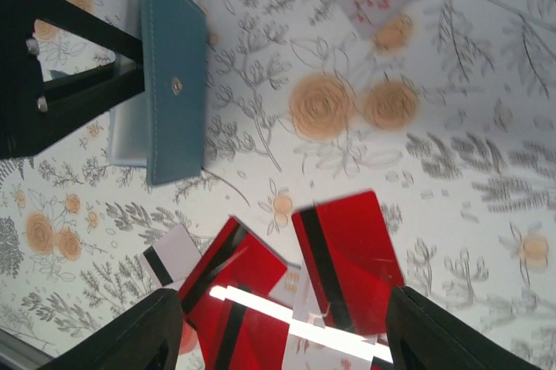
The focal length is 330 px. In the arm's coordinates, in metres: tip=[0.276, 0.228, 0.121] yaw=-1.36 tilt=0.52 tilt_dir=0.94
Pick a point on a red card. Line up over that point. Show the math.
Red card: pixel (346, 247)
Spot straight below the gripper: (357, 232)
Offset right in the image ~ -0.006 m
Offset up in the image ~ -0.010 m
Image right, in the arm's axes = (cos(yaw), sin(yaw)) = (cos(-1.36), sin(-1.36)) = (0.209, -0.978)
Image up, in the arm's axes = (-sin(yaw), cos(yaw)) = (0.978, 0.209)
Move = offset right * image right + offset up * image up = -0.006 * (0.209, -0.978) + (-0.010) * (0.978, 0.209) = (-0.011, 0.004) m
Goal = tip + move = (0.276, 0.228) + (-0.011, 0.004) = (0.265, 0.232) m
Length of the move = sqrt((-0.011)**2 + 0.004**2) = 0.012 m
Already lined up (within 0.02 m)? 0.012 < 0.02, so yes
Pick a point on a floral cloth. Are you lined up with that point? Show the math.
Floral cloth: pixel (444, 113)
Spot straight below the gripper: (357, 232)
Offset right in the image ~ 0.046 m
Offset up in the image ~ 0.067 m
Image right, in the arm's axes = (cos(yaw), sin(yaw)) = (cos(-1.36), sin(-1.36)) = (0.209, -0.978)
Image up, in the arm's axes = (-sin(yaw), cos(yaw)) = (0.978, 0.209)
Move = offset right * image right + offset up * image up = 0.046 * (0.209, -0.978) + 0.067 * (0.978, 0.209) = (0.075, -0.031) m
Goal = tip + move = (0.276, 0.228) + (0.075, -0.031) = (0.351, 0.197) m
Length of the move = sqrt(0.075**2 + (-0.031)**2) = 0.081 m
Lined up (within 0.02 m)? 0.081 >= 0.02, so no
